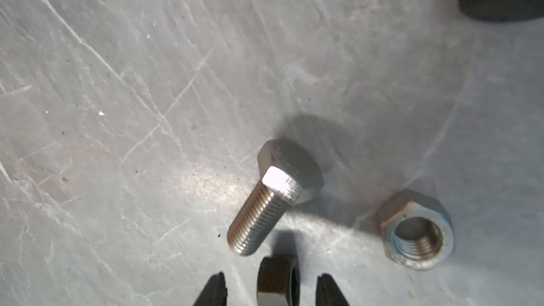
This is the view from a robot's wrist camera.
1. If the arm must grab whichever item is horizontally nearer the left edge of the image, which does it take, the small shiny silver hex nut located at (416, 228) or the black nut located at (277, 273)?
The black nut.
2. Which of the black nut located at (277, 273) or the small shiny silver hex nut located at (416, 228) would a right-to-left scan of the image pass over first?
The small shiny silver hex nut.
